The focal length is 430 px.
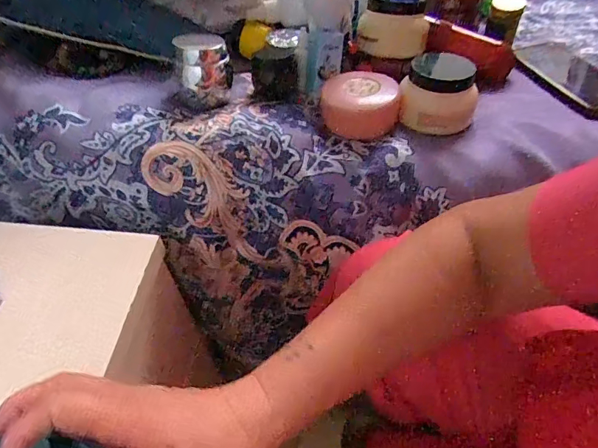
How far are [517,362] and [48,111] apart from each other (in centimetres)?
50.4

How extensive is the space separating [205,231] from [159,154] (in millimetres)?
92

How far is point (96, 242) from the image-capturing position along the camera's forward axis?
0.43 meters

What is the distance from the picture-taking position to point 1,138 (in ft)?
1.52

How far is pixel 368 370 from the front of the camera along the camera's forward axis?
0.30m

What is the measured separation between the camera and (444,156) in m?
0.45

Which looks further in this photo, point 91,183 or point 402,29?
point 402,29

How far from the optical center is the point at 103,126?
46.0 cm

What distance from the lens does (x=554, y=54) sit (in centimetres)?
58.7

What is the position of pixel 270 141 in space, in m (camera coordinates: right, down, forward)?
(-0.029, -0.085, 0.450)

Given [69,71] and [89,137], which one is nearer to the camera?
[89,137]

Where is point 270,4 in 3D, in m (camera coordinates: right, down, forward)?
(-0.039, -0.294, 0.582)

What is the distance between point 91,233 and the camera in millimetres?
428

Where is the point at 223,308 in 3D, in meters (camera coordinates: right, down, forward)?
(-0.088, 0.099, 0.509)

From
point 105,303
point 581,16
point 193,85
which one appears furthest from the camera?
point 581,16

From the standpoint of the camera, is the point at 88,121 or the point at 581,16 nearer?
the point at 88,121

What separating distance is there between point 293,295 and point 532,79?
398 mm

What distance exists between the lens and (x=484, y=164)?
446 mm

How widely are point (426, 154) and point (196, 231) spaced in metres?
0.26

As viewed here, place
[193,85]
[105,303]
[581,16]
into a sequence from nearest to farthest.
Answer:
[105,303] < [193,85] < [581,16]

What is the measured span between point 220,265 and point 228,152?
0.419ft

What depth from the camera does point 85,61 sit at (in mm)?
508

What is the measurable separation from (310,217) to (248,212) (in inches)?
2.54
